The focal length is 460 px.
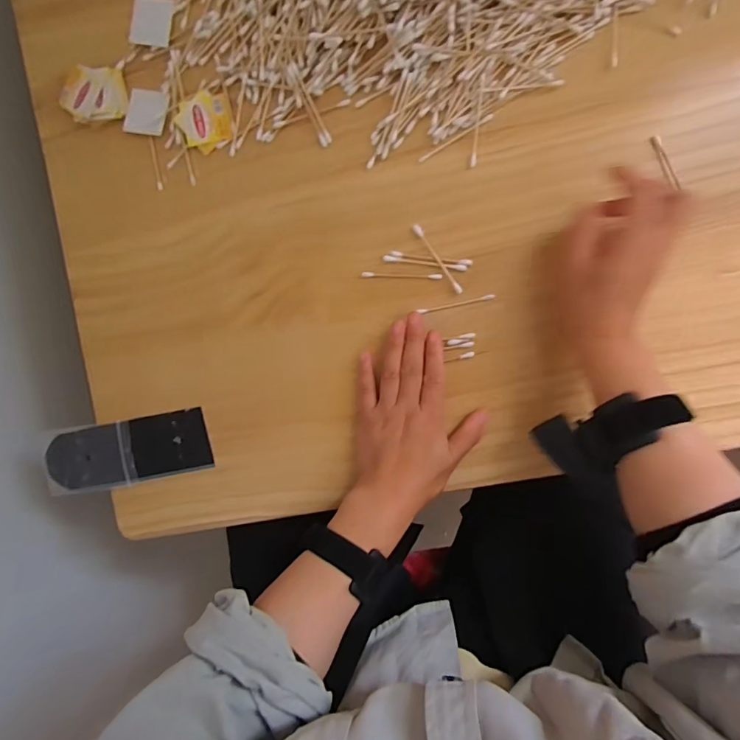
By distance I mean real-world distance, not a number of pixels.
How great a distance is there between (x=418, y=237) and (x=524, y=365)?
0.148m

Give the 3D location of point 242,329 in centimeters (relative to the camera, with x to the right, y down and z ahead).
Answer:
(-11.9, -3.7, 42.9)

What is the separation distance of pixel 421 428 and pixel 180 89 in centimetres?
38.0

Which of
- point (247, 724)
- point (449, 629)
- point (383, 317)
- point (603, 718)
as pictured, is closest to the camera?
point (603, 718)

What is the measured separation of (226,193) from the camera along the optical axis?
42.9 cm

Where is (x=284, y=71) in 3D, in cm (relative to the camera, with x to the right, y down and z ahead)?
(-7.5, -26.4, 40.7)

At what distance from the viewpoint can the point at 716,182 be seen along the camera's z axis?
1.220ft

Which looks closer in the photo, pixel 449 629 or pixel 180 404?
pixel 449 629

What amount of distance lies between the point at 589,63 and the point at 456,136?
4.74 inches

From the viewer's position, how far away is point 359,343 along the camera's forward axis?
0.422 metres

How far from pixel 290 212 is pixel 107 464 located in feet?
0.995

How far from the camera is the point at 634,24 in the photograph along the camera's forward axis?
0.376m

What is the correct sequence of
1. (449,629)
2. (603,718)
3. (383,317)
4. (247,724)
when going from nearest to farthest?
1. (603,718)
2. (247,724)
3. (449,629)
4. (383,317)

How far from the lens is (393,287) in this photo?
414 mm

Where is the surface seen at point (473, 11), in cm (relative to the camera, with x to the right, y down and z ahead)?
(8.6, -29.7, 38.1)

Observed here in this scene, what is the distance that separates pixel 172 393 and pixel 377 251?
0.237m

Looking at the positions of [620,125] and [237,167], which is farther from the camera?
[237,167]

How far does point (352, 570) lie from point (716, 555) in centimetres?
22.6

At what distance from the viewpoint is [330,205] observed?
1.359ft

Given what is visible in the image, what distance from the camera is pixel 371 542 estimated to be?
356mm

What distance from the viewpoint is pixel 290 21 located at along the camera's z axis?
15.83 inches

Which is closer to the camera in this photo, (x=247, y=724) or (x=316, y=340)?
(x=247, y=724)

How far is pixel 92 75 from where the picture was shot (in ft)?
1.400
